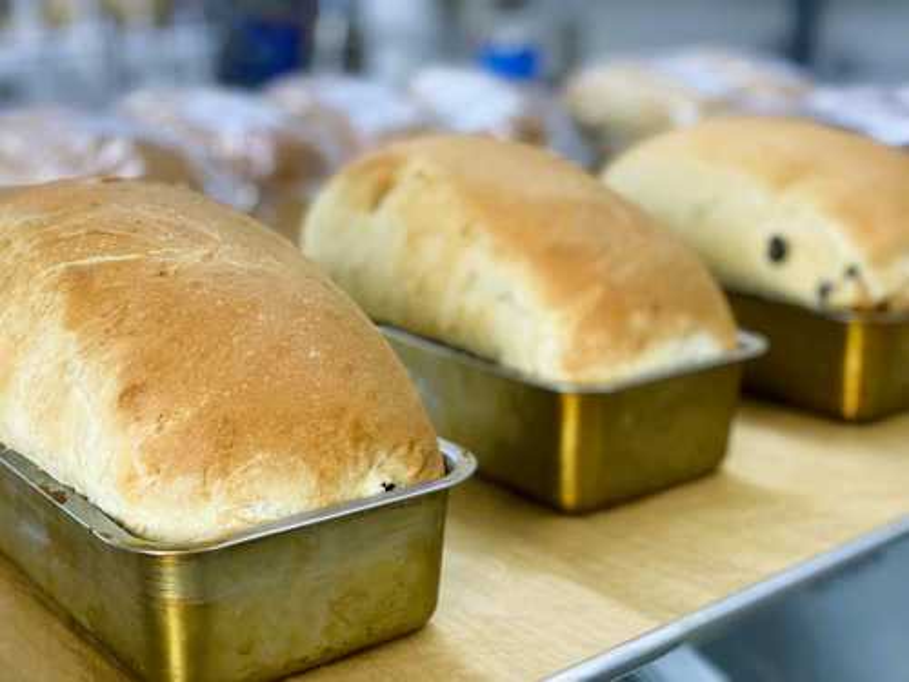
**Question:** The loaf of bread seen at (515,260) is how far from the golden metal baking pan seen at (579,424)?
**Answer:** The distance from the golden metal baking pan seen at (579,424) to the loaf of bread seen at (515,260) is 7.7 centimetres.

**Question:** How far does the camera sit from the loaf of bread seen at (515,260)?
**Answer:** Measured from the camera, the loaf of bread seen at (515,260) is 79.0 centimetres away.

